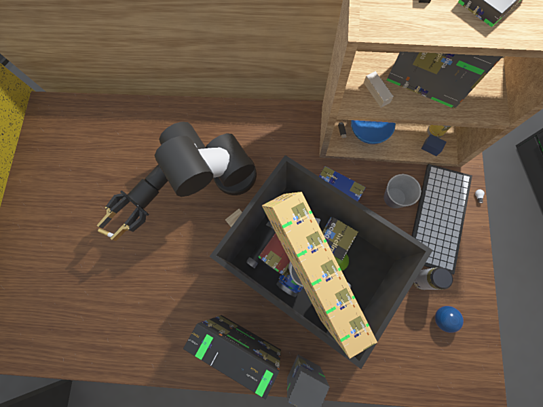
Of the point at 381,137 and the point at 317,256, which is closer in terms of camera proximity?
the point at 317,256

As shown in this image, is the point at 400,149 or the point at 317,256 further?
the point at 400,149

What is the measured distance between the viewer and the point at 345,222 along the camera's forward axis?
961 mm

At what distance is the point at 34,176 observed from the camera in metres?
1.083

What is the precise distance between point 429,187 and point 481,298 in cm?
33.2

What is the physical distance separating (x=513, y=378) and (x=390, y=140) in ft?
4.364

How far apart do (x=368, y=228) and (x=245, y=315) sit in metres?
0.411

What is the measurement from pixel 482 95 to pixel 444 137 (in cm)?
24.6

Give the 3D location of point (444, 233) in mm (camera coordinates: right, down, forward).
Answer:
(492, 86, 971)

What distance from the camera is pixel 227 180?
900 mm

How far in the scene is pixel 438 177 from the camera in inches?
39.78

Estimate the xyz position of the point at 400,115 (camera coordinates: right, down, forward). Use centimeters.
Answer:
(30.0, -20.5, 79.8)

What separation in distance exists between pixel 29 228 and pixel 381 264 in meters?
1.052

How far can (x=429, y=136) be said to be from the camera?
1.005 metres

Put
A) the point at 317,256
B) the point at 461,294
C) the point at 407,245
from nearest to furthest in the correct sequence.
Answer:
1. the point at 317,256
2. the point at 407,245
3. the point at 461,294

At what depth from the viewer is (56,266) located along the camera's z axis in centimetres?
100.7

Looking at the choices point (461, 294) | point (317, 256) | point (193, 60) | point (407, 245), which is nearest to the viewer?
point (317, 256)

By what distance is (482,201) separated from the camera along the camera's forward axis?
3.240 ft

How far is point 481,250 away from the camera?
969mm

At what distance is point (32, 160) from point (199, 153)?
0.660 m

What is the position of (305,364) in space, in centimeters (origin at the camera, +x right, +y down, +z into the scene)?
(8.3, 38.9, 82.6)

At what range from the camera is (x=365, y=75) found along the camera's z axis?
0.828 m

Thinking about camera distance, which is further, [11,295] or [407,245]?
[11,295]
